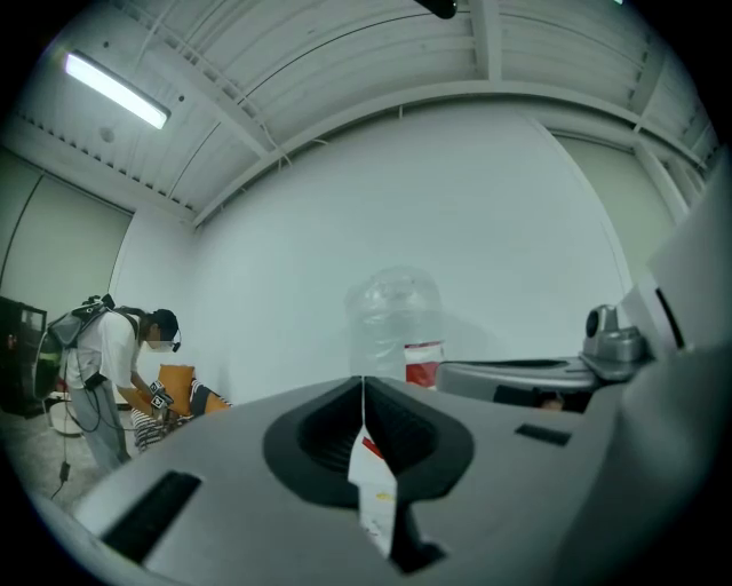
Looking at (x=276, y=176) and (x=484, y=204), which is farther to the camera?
(x=276, y=176)

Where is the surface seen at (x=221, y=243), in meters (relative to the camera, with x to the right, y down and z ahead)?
(-1.537, -0.535, 1.489)

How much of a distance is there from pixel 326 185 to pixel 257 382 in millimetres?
1318

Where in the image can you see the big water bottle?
(395, 327)

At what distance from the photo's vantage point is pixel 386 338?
1.222ft

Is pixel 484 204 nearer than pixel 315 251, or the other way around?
pixel 484 204

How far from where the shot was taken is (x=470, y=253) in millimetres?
609

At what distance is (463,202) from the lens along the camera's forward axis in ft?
2.160

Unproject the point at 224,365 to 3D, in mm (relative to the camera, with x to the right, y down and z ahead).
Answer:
(-1066, 551, 1037)

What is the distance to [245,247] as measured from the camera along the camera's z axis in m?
1.233

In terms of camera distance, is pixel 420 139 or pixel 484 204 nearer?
pixel 484 204

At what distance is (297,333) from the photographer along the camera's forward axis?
83.3 cm

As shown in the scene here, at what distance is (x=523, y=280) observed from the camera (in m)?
0.511

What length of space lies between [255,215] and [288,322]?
109.9cm

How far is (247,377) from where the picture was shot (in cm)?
91.6

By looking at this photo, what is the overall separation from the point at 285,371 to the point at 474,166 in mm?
1442

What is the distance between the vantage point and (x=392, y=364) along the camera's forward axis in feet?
1.155

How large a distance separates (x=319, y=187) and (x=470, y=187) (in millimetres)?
914
